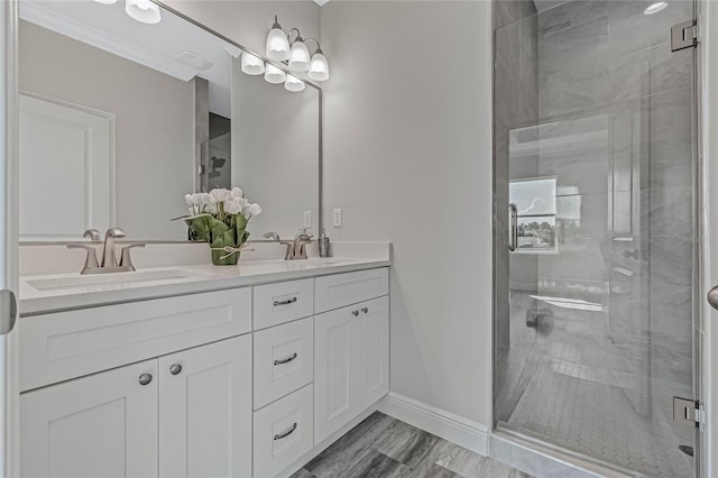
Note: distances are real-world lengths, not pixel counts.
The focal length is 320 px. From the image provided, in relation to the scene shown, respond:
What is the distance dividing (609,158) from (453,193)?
71 cm

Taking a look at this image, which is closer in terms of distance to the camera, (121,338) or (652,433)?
(121,338)

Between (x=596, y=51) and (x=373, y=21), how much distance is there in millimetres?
1207

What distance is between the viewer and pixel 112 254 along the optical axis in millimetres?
1248

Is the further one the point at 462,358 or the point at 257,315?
the point at 462,358

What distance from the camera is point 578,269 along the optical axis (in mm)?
1588

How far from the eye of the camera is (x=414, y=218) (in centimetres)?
178

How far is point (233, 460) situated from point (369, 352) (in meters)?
0.80

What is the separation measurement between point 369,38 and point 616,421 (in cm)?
234

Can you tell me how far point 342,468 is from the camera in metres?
1.42

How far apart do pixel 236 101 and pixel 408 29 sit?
40.8 inches

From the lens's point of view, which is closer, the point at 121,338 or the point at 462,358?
the point at 121,338

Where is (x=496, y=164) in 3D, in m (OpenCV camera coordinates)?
(0.66, -0.36, 1.54)

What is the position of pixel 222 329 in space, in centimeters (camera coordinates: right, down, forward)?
(-45, 29, 106)

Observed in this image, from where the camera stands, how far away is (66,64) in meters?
1.20

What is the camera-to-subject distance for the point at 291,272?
1.28 m

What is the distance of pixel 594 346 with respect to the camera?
60.3 inches

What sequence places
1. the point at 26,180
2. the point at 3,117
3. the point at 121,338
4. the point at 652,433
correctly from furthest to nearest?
1. the point at 652,433
2. the point at 26,180
3. the point at 121,338
4. the point at 3,117

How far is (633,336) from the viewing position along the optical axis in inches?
57.1

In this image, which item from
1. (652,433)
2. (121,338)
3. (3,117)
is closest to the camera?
(3,117)

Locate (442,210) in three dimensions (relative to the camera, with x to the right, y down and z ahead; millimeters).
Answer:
(435, -149, 1682)

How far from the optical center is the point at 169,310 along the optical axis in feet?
3.05

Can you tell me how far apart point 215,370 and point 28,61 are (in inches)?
49.0
